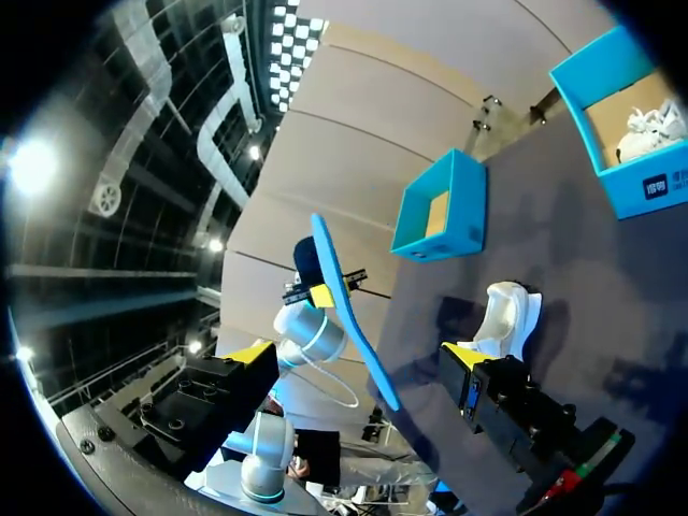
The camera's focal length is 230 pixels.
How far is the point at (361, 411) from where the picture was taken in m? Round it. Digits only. 2.0
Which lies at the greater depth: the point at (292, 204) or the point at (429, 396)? point at (292, 204)
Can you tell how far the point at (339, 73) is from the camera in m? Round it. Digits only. 1.6
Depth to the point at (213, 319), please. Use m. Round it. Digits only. 5.7
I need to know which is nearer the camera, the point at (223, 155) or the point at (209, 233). point at (223, 155)
